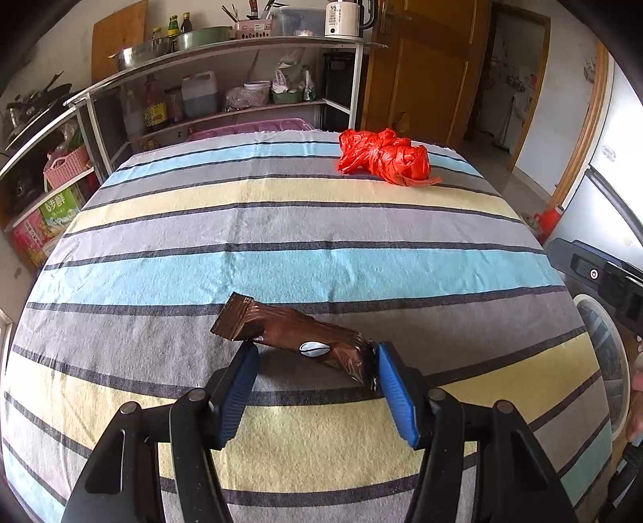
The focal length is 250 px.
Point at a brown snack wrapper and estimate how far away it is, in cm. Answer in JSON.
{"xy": [289, 334], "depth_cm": 11.1}
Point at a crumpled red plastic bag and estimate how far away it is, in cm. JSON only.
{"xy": [384, 157], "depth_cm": 20.8}
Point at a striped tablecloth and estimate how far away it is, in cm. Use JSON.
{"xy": [281, 225], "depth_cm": 18.4}
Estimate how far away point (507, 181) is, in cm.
155.2
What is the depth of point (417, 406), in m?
0.069
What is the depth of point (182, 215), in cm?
19.0
